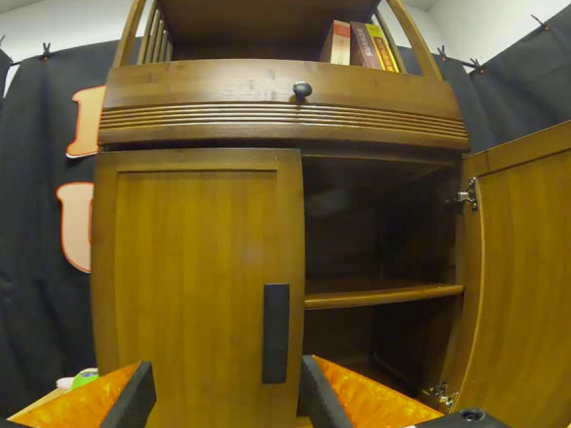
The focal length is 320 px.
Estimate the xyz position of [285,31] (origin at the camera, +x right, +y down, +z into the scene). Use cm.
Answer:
(3.0, -61.1, 79.2)

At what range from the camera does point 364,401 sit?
0.103 m

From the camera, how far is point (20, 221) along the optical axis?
772 millimetres

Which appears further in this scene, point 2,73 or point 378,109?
point 2,73

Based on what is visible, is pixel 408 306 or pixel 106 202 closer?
pixel 106 202

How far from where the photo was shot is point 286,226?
1.320 ft

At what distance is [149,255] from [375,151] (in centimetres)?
35.7

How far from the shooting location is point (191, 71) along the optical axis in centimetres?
40.8

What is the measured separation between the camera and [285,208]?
40.6cm

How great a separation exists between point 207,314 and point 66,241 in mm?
713

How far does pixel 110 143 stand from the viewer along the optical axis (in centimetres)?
37.6

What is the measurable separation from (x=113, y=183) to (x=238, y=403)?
1.298 ft

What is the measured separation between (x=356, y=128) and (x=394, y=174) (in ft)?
0.582

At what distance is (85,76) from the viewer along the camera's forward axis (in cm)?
89.3

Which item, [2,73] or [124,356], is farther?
[2,73]

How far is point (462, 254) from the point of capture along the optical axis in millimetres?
453

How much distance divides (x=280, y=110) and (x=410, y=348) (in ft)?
1.958

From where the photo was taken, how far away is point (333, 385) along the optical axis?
0.397 ft

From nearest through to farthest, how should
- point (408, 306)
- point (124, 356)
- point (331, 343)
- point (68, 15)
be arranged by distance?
point (124, 356) < point (408, 306) < point (331, 343) < point (68, 15)

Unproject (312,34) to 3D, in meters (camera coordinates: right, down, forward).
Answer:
(0.110, -0.611, 0.810)

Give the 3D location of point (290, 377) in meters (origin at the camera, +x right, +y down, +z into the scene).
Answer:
(0.017, 0.246, 0.369)

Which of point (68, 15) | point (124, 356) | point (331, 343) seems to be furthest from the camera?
point (68, 15)

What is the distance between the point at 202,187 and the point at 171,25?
2.282 ft
